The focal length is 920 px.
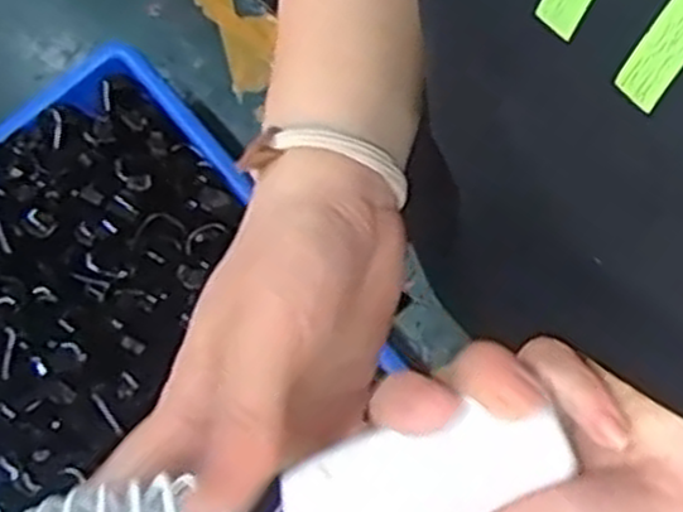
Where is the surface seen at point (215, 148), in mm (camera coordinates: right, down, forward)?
(-75, -68, 581)

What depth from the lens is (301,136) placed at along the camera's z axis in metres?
0.33

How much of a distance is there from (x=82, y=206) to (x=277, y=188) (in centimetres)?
31.8

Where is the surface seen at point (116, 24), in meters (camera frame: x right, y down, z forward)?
(-0.163, -0.173, 0.695)

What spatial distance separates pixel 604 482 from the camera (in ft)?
0.91

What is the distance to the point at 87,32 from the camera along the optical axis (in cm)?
69.6

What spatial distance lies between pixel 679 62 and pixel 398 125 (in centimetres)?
16.1

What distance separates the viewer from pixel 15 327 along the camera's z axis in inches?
23.93

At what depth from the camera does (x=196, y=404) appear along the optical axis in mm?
308

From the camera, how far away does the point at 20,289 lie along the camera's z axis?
61.4cm

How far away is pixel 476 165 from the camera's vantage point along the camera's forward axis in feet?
0.96

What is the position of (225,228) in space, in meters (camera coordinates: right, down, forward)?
(-0.067, -0.018, 0.569)

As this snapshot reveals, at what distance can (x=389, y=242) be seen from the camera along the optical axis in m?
0.34

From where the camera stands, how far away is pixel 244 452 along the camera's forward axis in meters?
0.28
